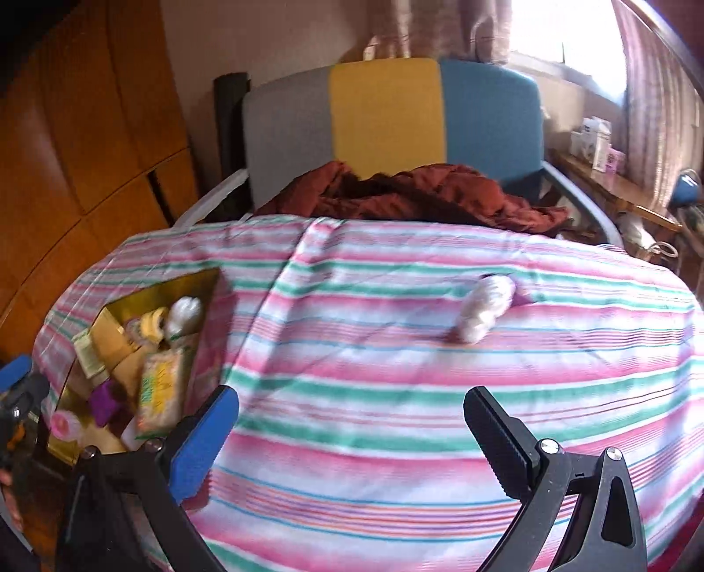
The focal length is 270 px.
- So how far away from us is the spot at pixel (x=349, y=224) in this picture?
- The depth is 44.4 cm.
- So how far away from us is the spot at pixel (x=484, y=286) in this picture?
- The depth is 24.8 cm.
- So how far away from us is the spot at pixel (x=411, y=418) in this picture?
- The depth is 21.0 cm.
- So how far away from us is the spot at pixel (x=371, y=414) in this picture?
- The depth is 21.7 cm.
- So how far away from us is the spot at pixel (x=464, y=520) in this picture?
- The depth is 14.1 cm.
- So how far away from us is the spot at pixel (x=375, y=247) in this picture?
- The depth is 38.2 cm.
